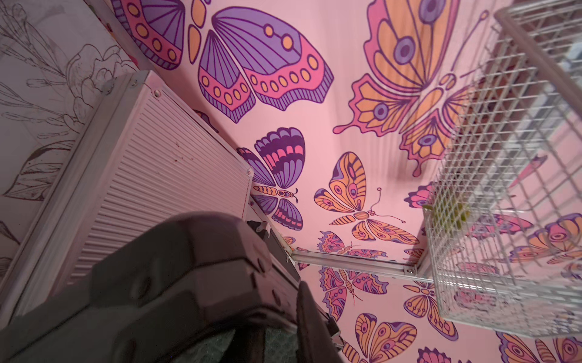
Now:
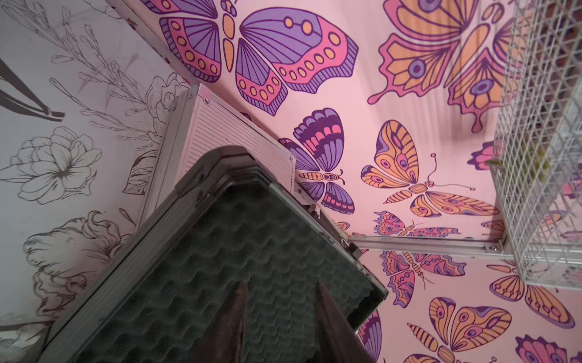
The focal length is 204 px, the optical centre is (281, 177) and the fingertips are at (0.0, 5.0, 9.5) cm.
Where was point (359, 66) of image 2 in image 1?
[331, 95]
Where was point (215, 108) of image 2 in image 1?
[165, 104]
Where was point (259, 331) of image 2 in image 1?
out of view
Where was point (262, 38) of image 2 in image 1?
[236, 38]
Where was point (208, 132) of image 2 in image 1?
[152, 132]
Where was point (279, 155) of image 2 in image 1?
[237, 167]
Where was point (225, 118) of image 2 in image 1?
[177, 118]
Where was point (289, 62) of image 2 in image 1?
[262, 72]
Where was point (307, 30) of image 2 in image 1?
[287, 45]
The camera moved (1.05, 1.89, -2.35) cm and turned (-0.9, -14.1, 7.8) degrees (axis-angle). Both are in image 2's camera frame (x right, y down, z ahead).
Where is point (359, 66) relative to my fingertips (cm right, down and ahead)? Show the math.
In image 1: (331, 95)
Lens distortion: small
With the camera's turn undone = (331, 95) rotated by (0.9, 14.1, -7.8) degrees = (376, 73)
Disparity in x = 376 − 359 = 17 px
Pixels from centre = 376 − 281 = 95 px
Depth = (focal length × move right − pixels from centre × move ahead) ÷ disparity = (204 × 1.05 − 95 × (-2.35)) ÷ 17 = (214.2 − (-223.25)) ÷ 17 = 437.45 ÷ 17 = 25.7 cm
Right of the camera ≈ 9.8 cm
Down from the camera ≈ -13.2 cm
Offset = (right, down, depth) − fingertips = (9.8, -13.2, 25.7) − (0.0, 5.0, 9.5) = (9.8, -18.2, 16.2) cm
Is that point where the fingertips would close? no
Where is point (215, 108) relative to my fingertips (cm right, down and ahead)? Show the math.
In image 1: (165, 104)
Lens distortion: small, but non-square pixels can throw off triangulation
Estimated depth ≈ 24.0 cm
Right of the camera ≈ -7.8 cm
Down from the camera ≈ -7.7 cm
Offset = (right, down, depth) − fingertips = (-7.8, -7.7, 24.0) − (0.0, 5.0, 9.5) = (-7.8, -12.7, 14.5) cm
Is that point where the fingertips would close? no
